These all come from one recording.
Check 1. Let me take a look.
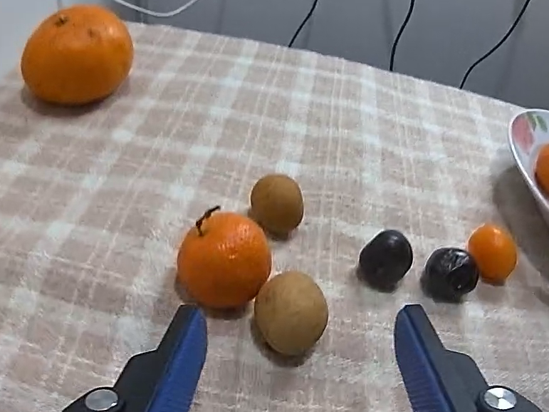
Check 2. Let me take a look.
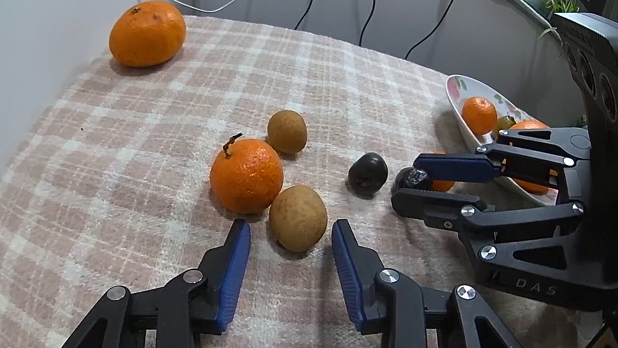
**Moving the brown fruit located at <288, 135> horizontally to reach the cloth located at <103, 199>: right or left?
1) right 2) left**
2

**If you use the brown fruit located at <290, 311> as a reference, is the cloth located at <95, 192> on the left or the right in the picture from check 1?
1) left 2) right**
1

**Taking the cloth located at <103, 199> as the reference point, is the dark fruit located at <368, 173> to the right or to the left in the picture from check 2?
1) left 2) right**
2

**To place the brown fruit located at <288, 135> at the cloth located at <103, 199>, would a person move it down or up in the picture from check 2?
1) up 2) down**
2

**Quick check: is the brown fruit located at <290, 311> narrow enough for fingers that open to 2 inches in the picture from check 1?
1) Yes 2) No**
1

